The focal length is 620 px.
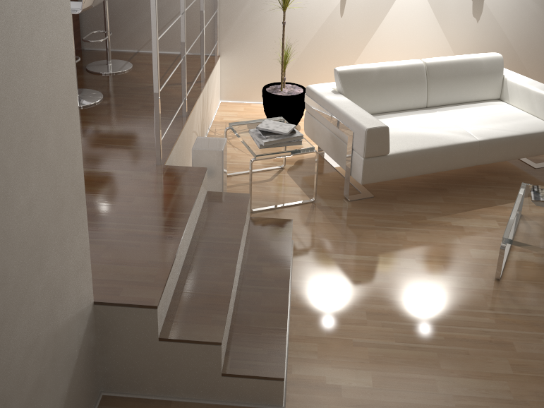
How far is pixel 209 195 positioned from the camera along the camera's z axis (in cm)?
356

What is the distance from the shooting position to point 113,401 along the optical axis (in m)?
2.68

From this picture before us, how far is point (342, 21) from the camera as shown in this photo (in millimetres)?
5310

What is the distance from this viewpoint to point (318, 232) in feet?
12.6

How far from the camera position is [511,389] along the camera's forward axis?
9.25 ft

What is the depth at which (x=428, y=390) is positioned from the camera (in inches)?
110

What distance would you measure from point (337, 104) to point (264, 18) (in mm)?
1629

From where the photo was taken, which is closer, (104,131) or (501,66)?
(104,131)

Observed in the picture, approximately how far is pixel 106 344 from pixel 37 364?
0.61 m

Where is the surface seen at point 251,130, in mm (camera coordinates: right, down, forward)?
(-133, -477, 4013)

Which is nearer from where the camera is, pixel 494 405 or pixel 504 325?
pixel 494 405

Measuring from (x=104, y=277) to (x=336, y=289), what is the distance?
50.0 inches

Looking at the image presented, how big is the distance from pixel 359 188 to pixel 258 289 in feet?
4.90

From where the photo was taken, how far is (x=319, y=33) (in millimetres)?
5377

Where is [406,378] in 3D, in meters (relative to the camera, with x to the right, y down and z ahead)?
(0.58, 0.73, 2.85)

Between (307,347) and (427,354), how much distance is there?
538 mm

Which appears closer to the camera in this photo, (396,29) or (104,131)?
(104,131)

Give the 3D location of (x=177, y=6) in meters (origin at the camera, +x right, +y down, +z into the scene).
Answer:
(-0.85, -1.75, 5.33)

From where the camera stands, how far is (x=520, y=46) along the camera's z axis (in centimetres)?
533

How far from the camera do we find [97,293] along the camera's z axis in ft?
8.32

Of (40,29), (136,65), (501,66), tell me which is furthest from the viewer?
(136,65)

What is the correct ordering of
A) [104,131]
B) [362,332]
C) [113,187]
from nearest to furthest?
[362,332]
[113,187]
[104,131]

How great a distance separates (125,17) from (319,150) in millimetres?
2202
